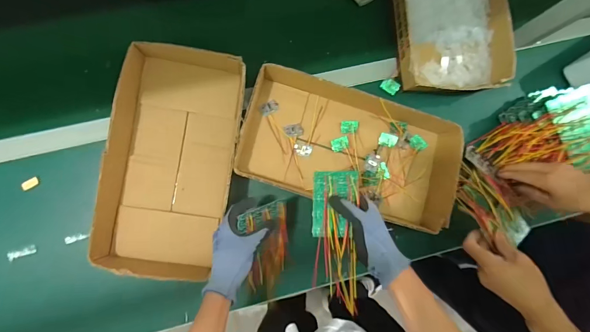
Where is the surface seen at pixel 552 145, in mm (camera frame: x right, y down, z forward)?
(511, -41, 652)

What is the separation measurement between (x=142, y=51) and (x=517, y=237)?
76.6 centimetres

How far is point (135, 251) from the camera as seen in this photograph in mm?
670

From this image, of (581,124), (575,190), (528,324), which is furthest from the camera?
(581,124)

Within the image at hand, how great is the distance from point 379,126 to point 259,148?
10.21 inches

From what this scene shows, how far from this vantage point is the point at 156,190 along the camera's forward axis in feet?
2.33

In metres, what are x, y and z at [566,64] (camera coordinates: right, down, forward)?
(0.625, -0.233, 0.755)

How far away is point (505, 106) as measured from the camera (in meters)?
0.73

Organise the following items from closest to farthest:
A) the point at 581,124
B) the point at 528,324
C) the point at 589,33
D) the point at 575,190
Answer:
the point at 528,324, the point at 575,190, the point at 581,124, the point at 589,33

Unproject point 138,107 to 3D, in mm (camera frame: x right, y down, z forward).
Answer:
(-311, -117, 654)

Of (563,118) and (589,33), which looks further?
(589,33)

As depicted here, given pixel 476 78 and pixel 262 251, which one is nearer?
pixel 262 251

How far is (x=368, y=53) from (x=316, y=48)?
0.12m

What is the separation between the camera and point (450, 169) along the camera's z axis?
65.3 cm

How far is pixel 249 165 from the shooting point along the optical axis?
67.0cm

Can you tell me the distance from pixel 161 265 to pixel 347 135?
1.600 feet

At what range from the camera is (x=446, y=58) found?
28.08 inches

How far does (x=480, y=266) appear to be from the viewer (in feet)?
1.76

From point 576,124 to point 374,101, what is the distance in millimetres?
399

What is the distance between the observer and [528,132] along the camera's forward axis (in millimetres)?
652

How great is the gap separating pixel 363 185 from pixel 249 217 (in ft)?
0.84

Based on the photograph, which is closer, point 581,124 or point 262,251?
point 262,251

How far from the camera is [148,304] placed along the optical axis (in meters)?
0.71
